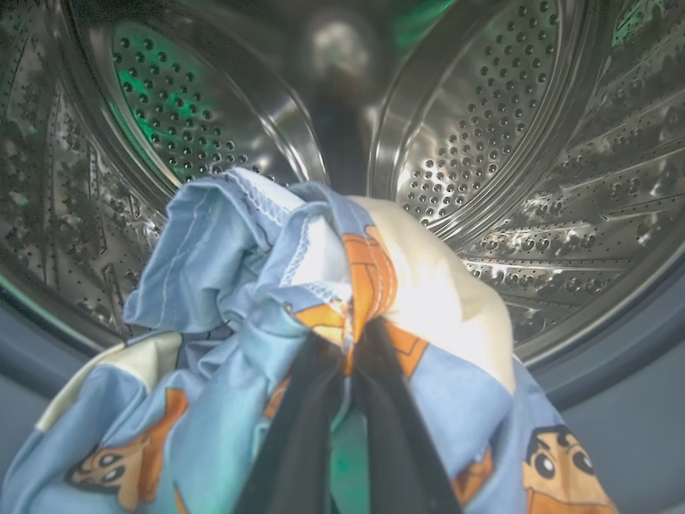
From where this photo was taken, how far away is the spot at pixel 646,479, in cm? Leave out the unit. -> 10.4
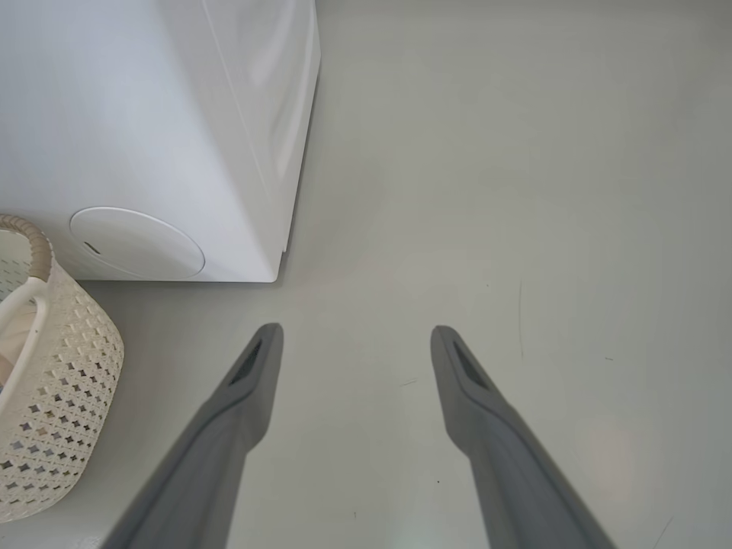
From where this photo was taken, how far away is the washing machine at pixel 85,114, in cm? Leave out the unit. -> 19.0
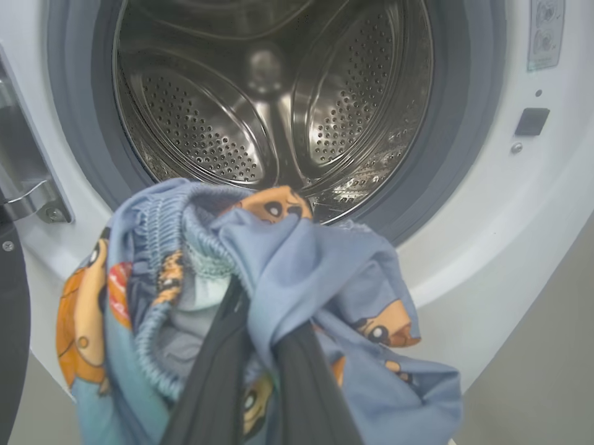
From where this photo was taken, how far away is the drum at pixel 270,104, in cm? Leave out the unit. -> 53.1
